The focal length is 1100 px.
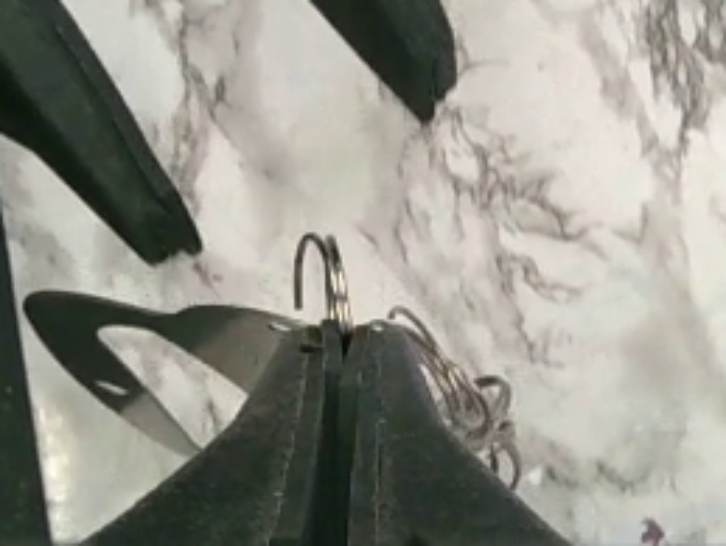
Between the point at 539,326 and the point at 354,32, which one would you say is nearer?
the point at 354,32

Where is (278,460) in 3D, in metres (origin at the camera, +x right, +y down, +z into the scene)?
(-0.007, 0.016, 0.098)

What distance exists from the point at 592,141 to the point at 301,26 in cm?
14.2

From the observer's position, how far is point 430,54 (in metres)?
0.146

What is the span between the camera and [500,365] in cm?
42.6

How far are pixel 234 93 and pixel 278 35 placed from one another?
1.44 inches

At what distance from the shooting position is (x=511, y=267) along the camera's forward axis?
0.444 m

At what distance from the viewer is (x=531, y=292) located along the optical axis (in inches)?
17.26

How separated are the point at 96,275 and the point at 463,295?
148mm

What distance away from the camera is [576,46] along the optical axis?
0.488 m

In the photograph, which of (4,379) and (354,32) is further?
(4,379)

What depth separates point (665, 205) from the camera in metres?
0.452

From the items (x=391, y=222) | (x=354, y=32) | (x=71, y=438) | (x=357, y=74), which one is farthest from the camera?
(x=357, y=74)

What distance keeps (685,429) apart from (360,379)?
0.318 metres

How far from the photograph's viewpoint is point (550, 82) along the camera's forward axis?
481mm

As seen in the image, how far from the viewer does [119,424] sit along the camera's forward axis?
423 millimetres

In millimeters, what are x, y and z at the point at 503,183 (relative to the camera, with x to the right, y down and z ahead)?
(59, -38, 460)

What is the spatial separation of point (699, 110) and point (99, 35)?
27.2 cm

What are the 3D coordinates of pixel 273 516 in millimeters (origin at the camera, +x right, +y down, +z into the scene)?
(-7, 19, 85)

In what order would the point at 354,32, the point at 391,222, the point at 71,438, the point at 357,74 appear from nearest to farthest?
the point at 354,32, the point at 71,438, the point at 391,222, the point at 357,74

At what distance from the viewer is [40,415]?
0.426 meters

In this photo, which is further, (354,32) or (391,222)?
(391,222)

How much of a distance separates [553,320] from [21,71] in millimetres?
328
